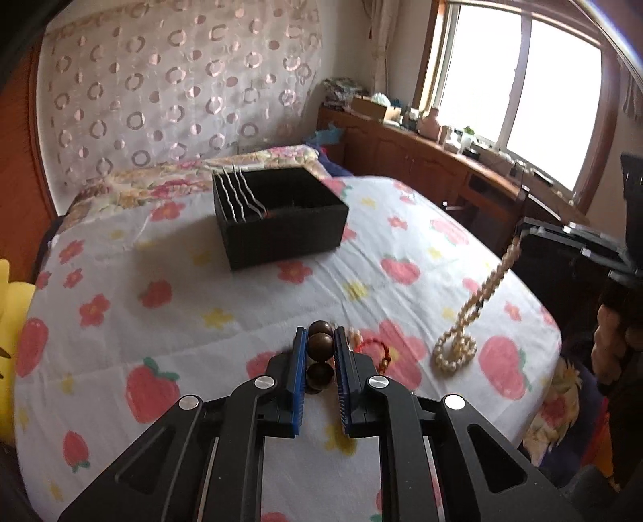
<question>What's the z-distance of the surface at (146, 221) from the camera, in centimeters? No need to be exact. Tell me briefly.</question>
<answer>Approximately 28 cm.</answer>
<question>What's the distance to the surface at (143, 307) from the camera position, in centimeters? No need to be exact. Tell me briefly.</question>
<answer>Roughly 19 cm from the viewpoint.</answer>
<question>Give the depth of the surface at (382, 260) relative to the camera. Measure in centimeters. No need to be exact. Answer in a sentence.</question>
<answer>It's about 29 cm away.</answer>
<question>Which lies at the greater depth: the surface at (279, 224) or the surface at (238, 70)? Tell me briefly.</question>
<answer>The surface at (238, 70), by depth.</answer>
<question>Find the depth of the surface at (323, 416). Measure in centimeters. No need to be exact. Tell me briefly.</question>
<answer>15 cm.</answer>
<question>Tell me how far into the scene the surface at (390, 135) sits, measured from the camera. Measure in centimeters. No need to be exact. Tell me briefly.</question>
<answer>144 cm.</answer>
